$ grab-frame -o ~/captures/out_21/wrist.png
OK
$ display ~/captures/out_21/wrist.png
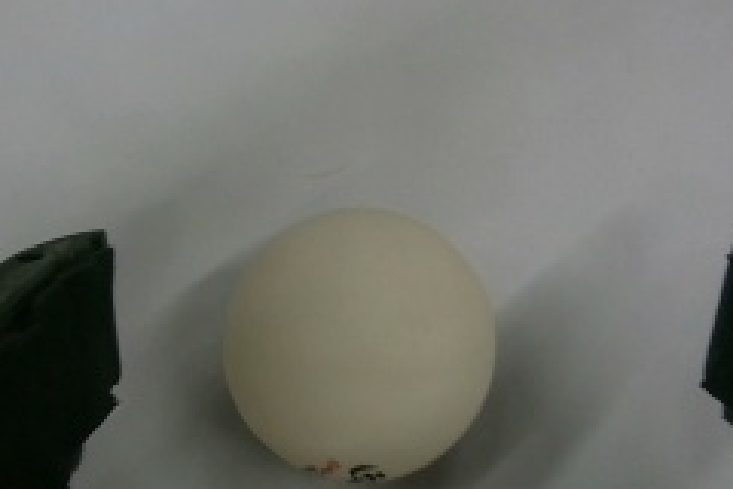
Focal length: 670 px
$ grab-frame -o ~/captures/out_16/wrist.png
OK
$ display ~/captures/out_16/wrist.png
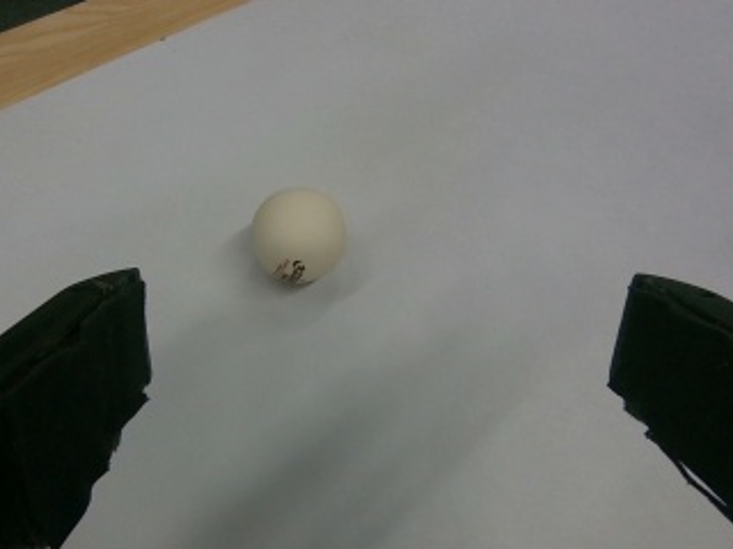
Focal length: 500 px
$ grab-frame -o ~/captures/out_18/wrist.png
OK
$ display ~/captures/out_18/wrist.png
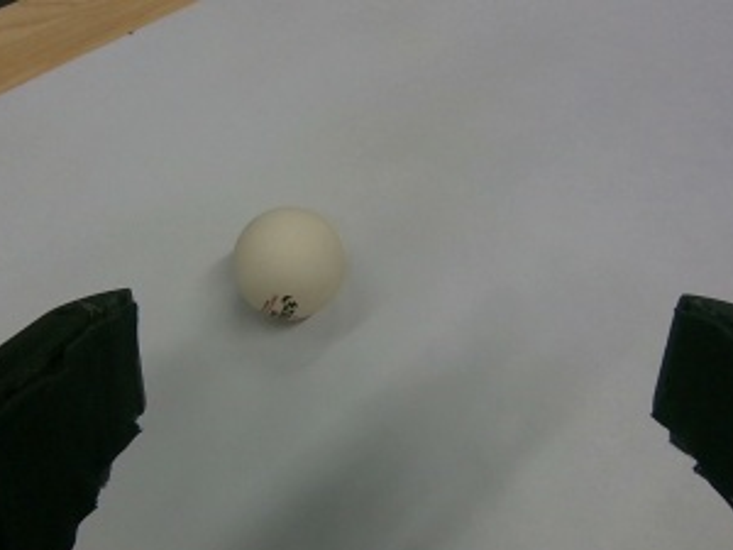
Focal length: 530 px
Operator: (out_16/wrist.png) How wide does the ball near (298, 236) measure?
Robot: approx. 3.8 centimetres
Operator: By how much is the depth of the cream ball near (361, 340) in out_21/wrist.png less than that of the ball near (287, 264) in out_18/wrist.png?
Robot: 9.2 centimetres
